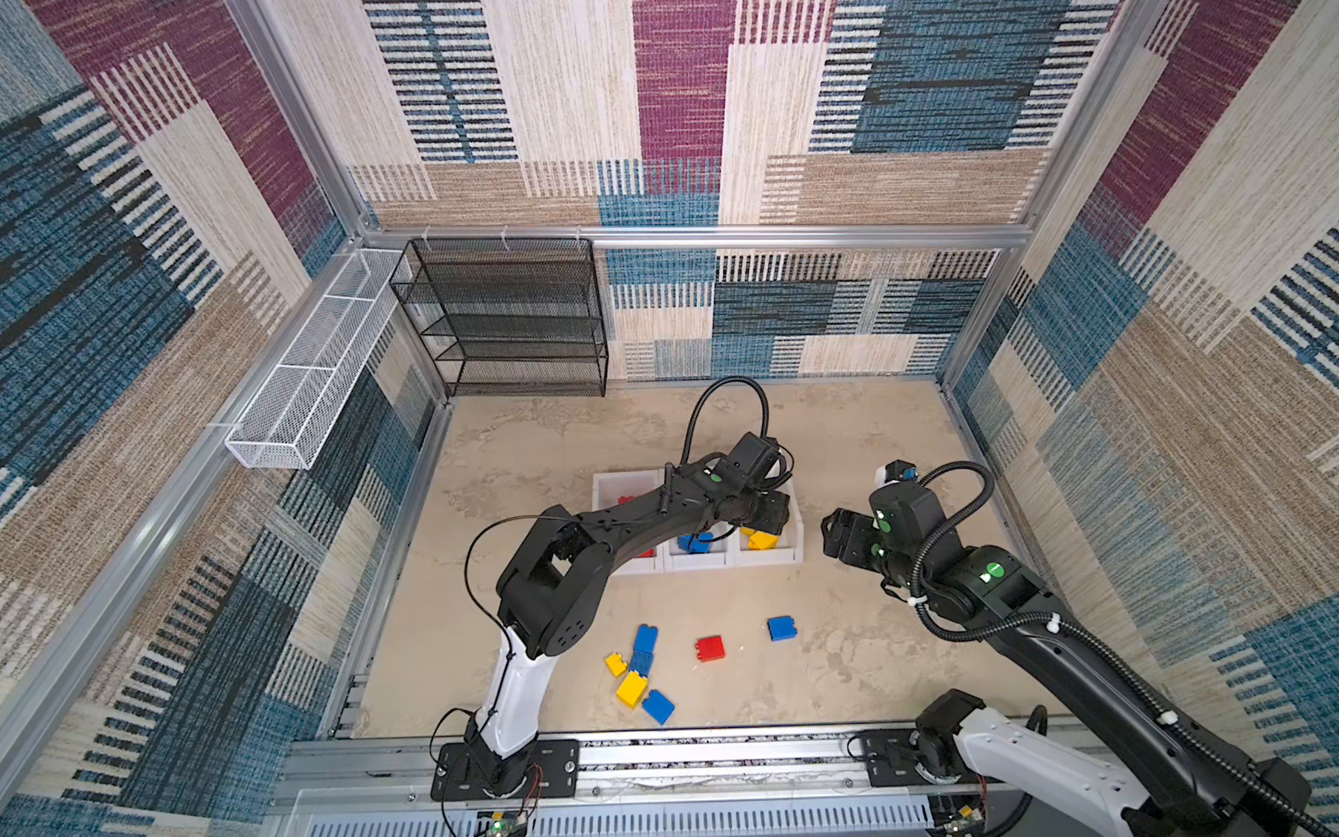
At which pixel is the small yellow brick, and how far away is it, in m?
(616, 665), 0.831 m
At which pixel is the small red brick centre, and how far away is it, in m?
(707, 649), 0.850 m
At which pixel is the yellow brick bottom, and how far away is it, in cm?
(630, 692), 79.4 cm
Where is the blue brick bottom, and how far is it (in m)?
(657, 704), 0.802 m
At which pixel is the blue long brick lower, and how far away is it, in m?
(646, 636), 0.863 m
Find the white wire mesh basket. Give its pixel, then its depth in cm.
(289, 416), 71.8 cm
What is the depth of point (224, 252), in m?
0.671
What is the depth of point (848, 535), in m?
0.679
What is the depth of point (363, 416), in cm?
97.0
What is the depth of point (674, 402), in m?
1.198
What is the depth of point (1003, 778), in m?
0.598
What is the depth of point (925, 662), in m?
0.838
